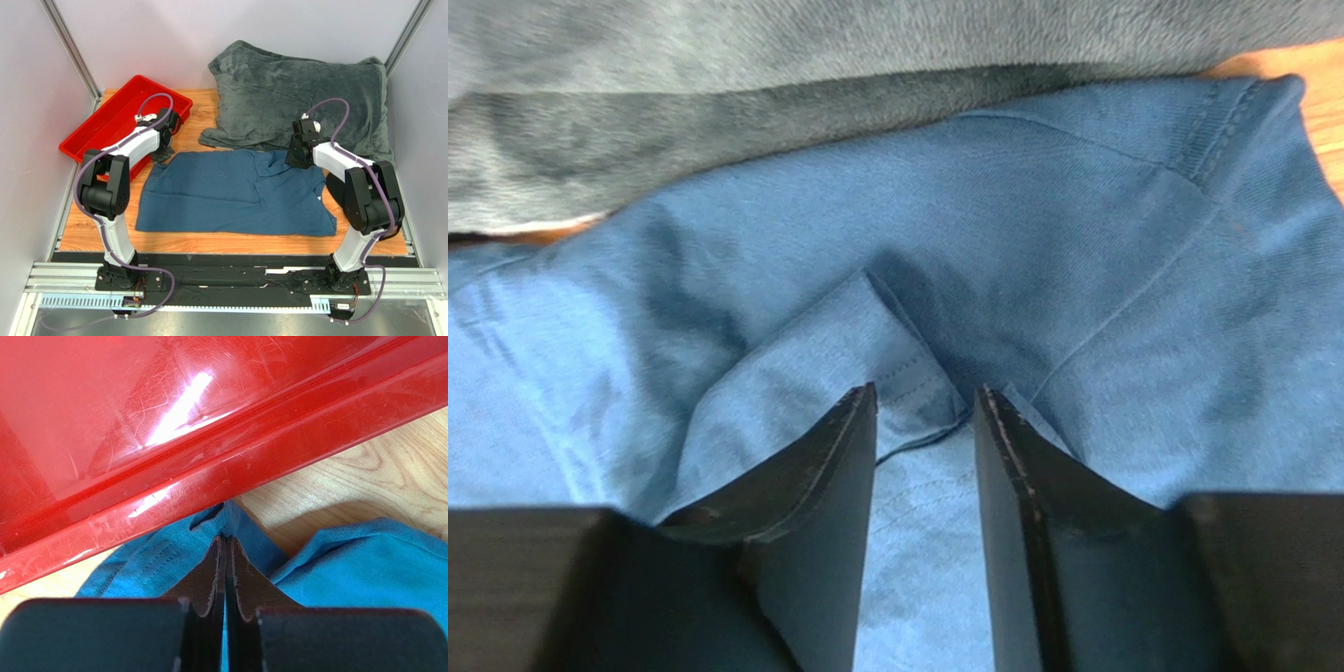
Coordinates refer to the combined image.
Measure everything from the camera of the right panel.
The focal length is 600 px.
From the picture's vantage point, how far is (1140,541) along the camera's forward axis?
1.56 inches

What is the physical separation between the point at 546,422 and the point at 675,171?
0.323 ft

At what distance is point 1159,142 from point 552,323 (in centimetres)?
15.9

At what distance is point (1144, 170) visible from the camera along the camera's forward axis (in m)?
0.125

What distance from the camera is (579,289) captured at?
157 mm

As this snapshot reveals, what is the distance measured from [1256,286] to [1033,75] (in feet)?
0.241

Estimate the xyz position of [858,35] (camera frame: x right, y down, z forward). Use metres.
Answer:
(-0.007, -0.060, 0.120)

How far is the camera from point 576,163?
0.545 ft

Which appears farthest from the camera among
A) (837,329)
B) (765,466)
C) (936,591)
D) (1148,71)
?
(936,591)

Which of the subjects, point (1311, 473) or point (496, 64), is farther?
point (1311, 473)

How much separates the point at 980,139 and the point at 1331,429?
0.109 m

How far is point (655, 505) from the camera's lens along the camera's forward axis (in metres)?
0.168

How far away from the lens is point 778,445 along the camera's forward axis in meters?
0.158

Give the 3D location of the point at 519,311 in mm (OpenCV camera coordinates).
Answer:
(-102, -7, 169)

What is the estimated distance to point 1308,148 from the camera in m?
0.129

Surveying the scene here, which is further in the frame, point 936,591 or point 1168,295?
point 936,591

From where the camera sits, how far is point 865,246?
15.4 cm
